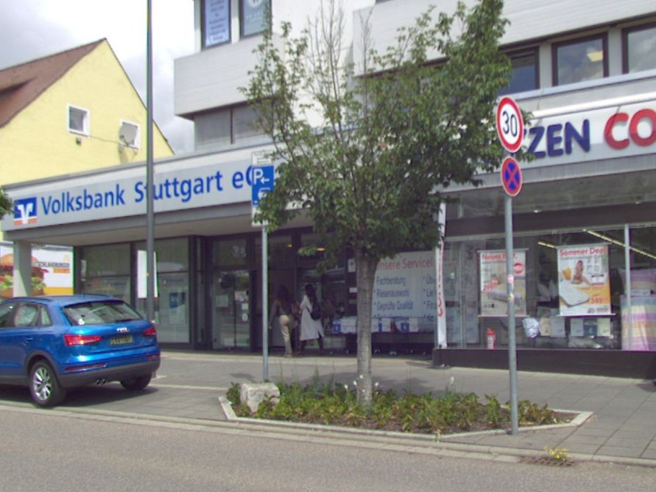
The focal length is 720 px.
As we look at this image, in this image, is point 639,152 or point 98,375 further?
point 639,152

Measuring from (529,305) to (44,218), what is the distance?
13.0m

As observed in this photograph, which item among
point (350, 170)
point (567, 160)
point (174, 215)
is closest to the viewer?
point (350, 170)

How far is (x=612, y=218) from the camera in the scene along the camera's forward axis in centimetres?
1167

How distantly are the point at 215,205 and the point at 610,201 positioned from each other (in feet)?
26.8

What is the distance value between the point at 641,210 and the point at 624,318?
1799 mm

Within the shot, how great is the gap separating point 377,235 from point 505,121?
6.73ft

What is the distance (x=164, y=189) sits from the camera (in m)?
16.8

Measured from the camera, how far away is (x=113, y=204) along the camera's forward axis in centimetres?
1780

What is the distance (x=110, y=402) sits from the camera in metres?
11.0

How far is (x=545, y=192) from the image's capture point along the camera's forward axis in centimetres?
1304

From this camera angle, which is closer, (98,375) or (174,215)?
(98,375)

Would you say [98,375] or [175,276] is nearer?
[98,375]

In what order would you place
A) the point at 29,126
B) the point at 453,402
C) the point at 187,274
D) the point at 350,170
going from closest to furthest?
the point at 350,170, the point at 453,402, the point at 187,274, the point at 29,126

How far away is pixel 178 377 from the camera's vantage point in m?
13.7

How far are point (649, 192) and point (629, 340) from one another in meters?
2.68

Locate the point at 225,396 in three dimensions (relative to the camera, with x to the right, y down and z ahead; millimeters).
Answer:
(-1557, 2250, 10964)

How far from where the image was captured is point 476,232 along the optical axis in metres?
12.9

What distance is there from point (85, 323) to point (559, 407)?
22.4 ft

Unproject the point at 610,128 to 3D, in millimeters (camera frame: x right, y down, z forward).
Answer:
(4582, -1833, 11563)

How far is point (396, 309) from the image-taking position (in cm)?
1657

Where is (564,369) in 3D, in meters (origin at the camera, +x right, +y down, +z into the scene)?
(3.98, 2.02, 11.86)

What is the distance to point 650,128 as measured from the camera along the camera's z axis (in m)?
11.2
